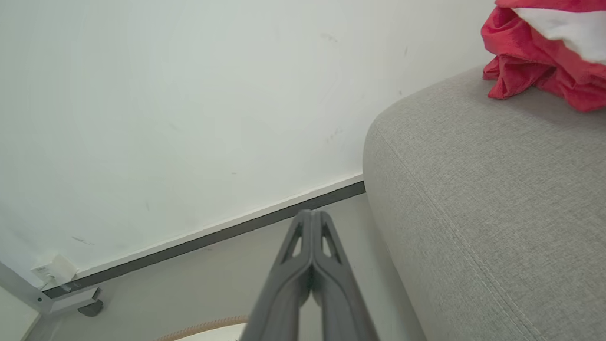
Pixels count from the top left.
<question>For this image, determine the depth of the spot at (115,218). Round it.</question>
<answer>Approximately 34 inches.</answer>
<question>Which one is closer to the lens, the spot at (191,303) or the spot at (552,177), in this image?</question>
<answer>That's the spot at (552,177).</answer>
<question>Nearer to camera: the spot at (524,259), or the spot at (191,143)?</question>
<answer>I'd say the spot at (524,259).</answer>
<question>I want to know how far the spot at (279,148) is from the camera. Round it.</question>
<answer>I'd estimate 31 inches.</answer>
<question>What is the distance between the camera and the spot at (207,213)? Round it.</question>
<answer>Estimated at 34 inches.</answer>
